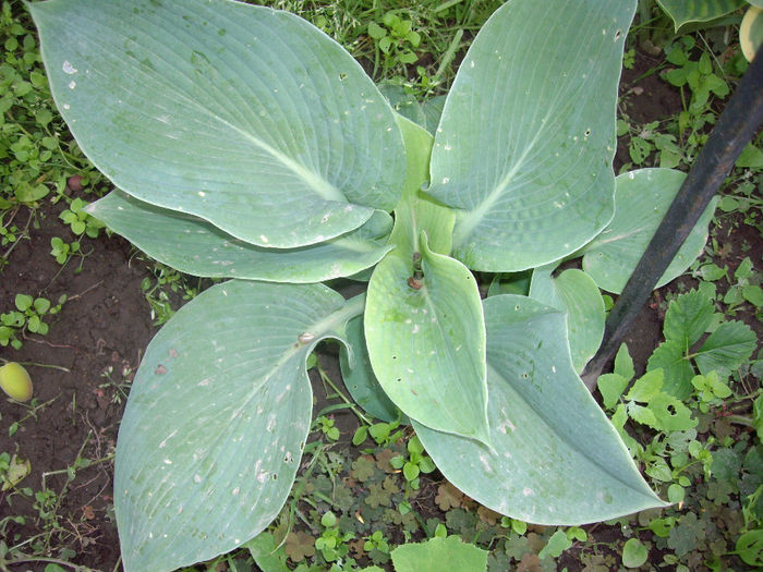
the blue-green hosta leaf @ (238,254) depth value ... 78 cm
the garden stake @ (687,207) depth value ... 65 cm
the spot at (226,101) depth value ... 70 cm
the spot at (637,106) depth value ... 101 cm
